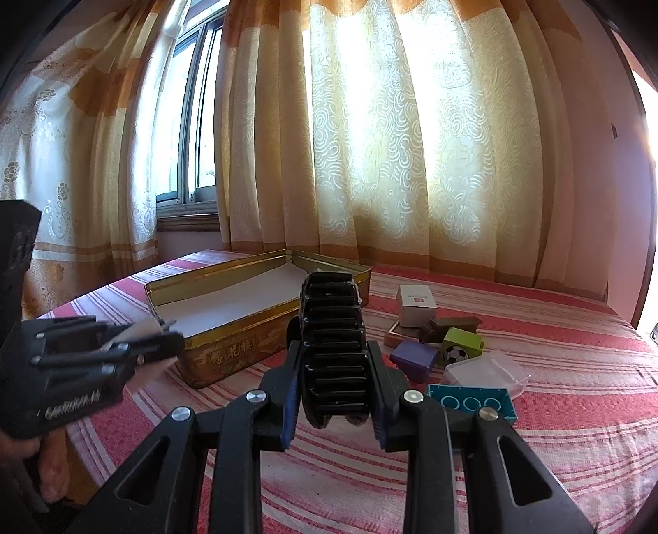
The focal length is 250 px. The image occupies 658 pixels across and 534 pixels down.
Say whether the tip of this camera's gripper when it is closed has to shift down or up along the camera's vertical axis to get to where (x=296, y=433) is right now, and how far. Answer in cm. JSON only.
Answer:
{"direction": "down", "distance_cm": 7.2}

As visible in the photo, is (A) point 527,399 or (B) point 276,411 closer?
(B) point 276,411

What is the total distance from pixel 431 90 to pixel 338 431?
1.955 ft

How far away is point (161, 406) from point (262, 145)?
1.919ft

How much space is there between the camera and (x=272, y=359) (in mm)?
244

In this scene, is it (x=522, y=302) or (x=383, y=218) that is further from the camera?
(x=383, y=218)

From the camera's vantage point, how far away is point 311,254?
45.7 centimetres

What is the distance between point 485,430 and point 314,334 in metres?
0.07

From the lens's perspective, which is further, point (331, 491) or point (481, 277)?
point (481, 277)

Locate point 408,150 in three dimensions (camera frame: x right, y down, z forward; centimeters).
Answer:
(15.0, -26.2, 43.2)

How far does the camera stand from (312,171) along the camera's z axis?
532 millimetres

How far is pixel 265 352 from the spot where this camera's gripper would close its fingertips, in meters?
0.14

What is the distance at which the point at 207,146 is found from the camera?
84.4 centimetres

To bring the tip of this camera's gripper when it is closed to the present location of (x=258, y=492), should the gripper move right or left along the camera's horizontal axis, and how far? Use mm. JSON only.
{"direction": "left", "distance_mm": 19}

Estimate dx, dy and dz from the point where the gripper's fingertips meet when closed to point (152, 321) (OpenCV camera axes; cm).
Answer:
(-12.6, -1.0, 1.3)

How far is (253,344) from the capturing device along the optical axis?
9.00 inches

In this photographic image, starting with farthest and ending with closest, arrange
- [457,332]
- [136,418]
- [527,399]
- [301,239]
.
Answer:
1. [301,239]
2. [457,332]
3. [527,399]
4. [136,418]

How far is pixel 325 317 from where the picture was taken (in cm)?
10.9

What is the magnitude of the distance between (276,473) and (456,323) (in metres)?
0.23

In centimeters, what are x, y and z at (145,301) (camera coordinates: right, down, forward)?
(-32.5, 3.2, 35.3)

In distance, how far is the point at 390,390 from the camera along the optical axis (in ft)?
0.26

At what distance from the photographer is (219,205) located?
26.14 inches

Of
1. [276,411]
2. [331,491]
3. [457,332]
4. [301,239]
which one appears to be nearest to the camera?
[276,411]

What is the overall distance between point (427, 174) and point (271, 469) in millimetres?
546

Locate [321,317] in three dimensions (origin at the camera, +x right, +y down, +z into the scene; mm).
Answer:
(-5, 15, 109)

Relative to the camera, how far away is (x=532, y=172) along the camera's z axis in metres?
0.35

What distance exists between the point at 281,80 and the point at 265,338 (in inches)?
23.17
